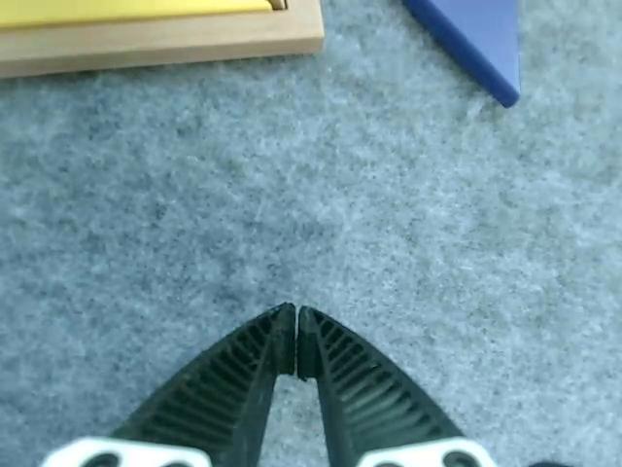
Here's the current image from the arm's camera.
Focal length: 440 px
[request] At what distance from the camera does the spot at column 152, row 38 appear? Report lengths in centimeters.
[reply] 12.9 cm
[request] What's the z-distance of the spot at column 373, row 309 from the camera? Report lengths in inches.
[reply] 5.4 in
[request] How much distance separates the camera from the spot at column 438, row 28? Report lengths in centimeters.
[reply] 14.6 cm
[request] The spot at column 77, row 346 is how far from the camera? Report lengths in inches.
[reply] 4.8 in
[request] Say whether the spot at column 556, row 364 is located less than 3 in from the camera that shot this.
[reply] No
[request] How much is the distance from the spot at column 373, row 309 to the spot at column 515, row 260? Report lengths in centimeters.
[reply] 5.1 cm
